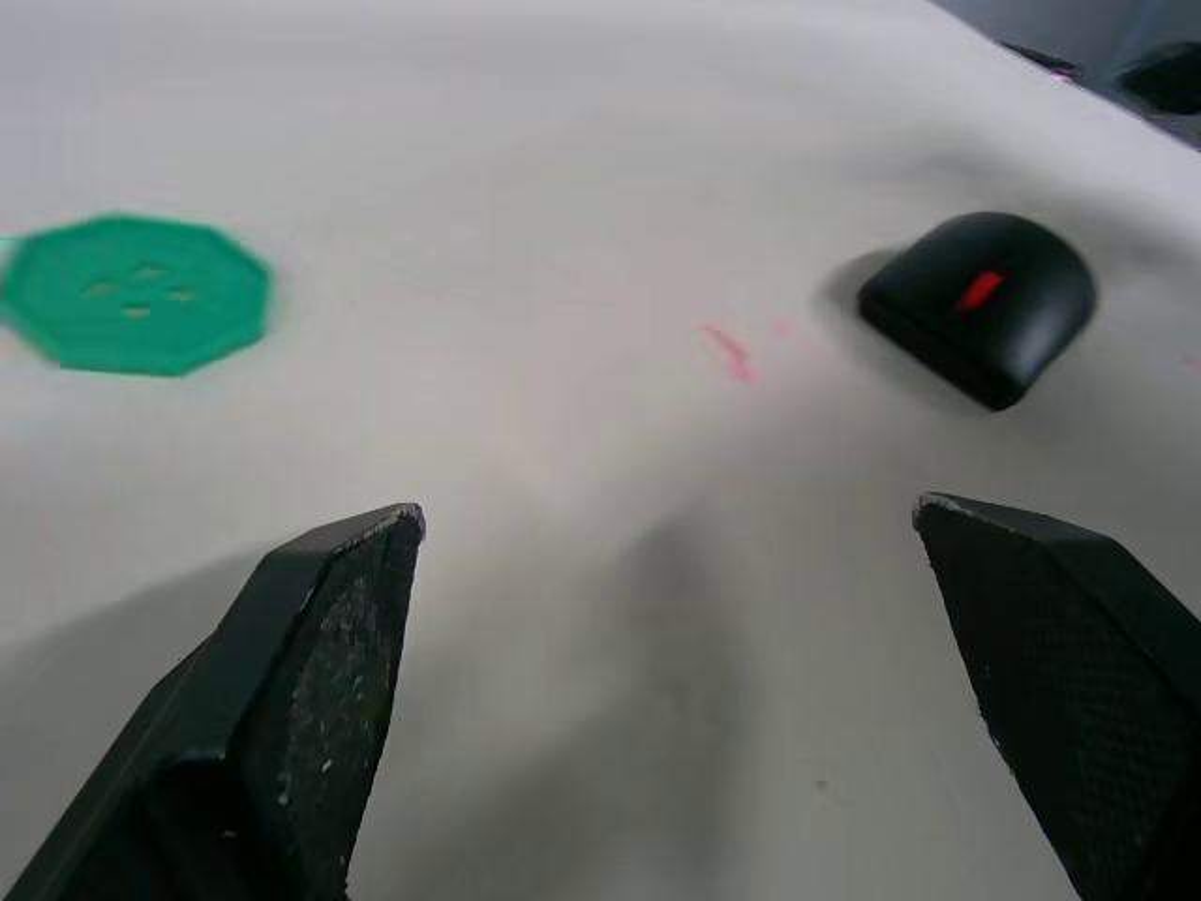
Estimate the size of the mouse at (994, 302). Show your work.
True size ≈ 5.6 cm
Edges: (915, 243), (1061, 352)
Apparent size = √((1061 - 915)² + (352 - 243)²) = 182 px
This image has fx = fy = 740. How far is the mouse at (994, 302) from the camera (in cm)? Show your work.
Distance from the camera = focal length × true size / apparent size = 740 × 5.6 / 182 = 22.8 cm
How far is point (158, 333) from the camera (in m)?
0.144
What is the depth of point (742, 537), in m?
0.151
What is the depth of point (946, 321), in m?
0.217
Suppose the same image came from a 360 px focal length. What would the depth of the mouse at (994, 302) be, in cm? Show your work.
Distance from the camera = focal length × true size / apparent size = 360 × 5.6 / 182 = 11.1 cm
